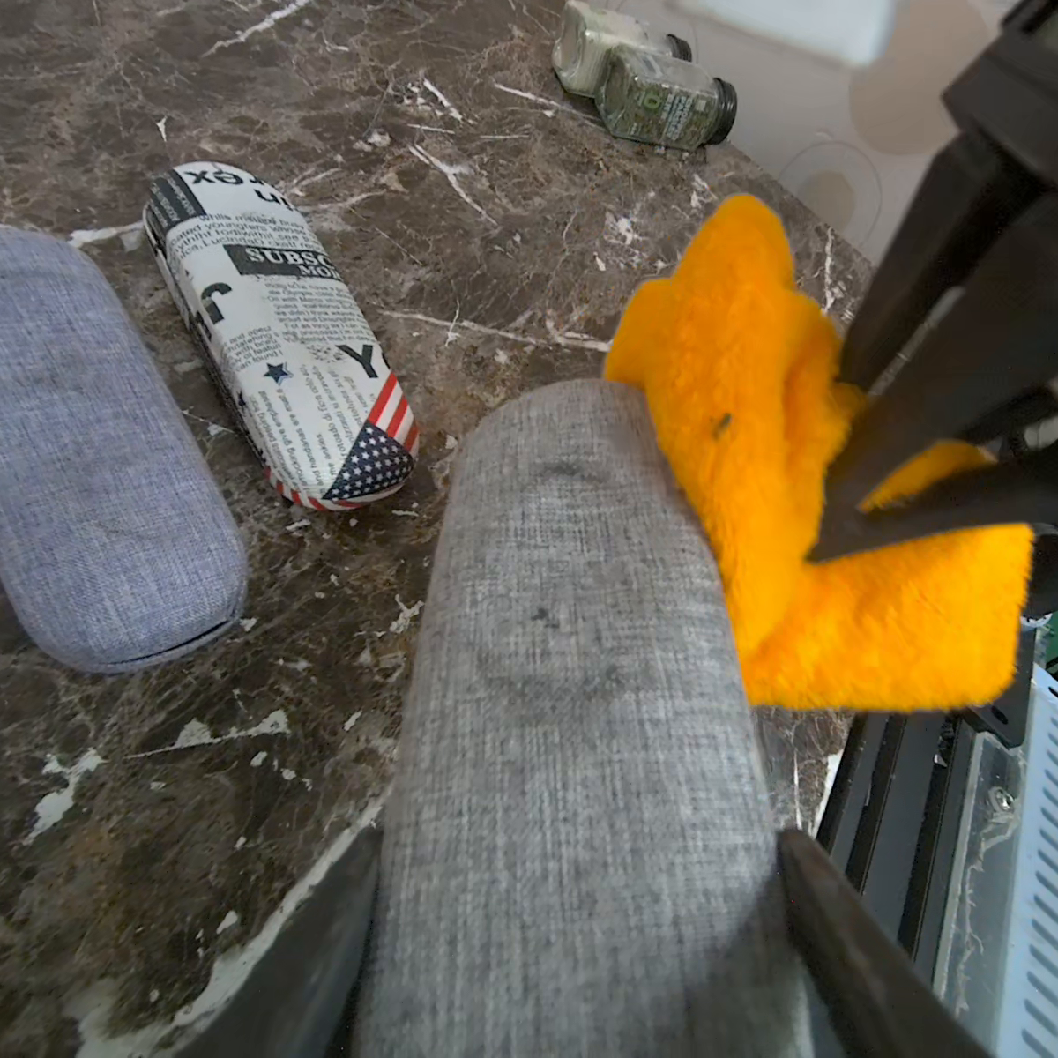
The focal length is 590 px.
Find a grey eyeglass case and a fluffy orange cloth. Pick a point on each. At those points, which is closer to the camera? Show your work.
Grey eyeglass case: pixel (94, 501), depth ≈ 17.4 cm
Fluffy orange cloth: pixel (894, 626), depth ≈ 14.8 cm
Depths: 14.8 < 17.4
Closer to the camera: fluffy orange cloth
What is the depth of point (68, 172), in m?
0.265
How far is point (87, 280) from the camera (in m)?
0.211
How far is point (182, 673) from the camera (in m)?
0.194
